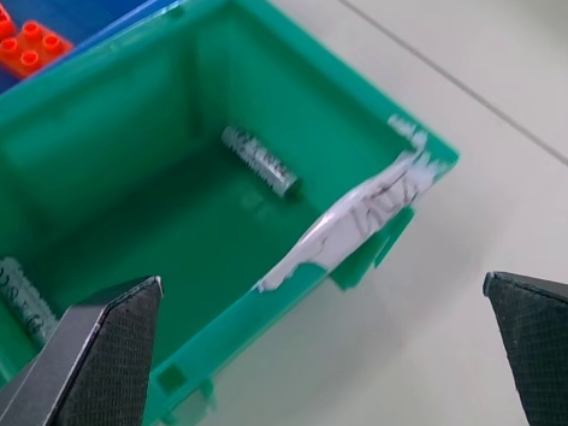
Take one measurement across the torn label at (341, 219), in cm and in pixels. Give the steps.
Physical size ≈ 1.8 cm
Opposite edges: (331, 207), (362, 243)
Size in the image = √((362 − 331)² + (243 − 207)²) = 48 px
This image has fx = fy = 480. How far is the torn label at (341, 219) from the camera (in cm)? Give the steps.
Depth = focal length × physical size ÷ size in the image = 480 × 1.8 ÷ 48 = 18.0 cm
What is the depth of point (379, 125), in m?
0.18
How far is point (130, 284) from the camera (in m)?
0.09
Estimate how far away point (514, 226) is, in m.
0.24
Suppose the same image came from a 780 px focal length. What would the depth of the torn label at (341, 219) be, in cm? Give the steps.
Depth = focal length × physical size ÷ size in the image = 780 × 1.8 ÷ 48 = 29.2 cm
